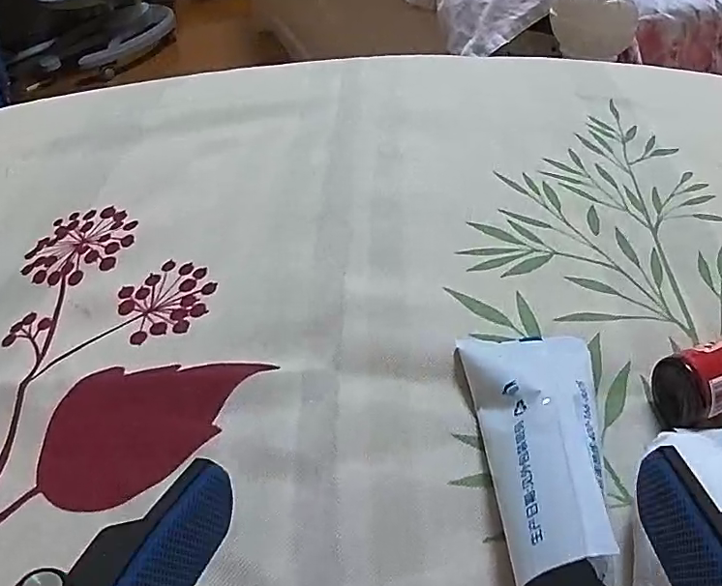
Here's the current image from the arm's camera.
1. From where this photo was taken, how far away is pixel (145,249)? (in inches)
About 9.4 in
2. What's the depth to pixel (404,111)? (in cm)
About 30.7 cm
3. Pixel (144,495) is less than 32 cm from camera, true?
Yep
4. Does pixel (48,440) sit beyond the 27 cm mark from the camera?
Nope
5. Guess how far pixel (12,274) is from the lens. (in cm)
About 23.6 cm
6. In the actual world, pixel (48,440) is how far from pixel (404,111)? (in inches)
About 9.2 in
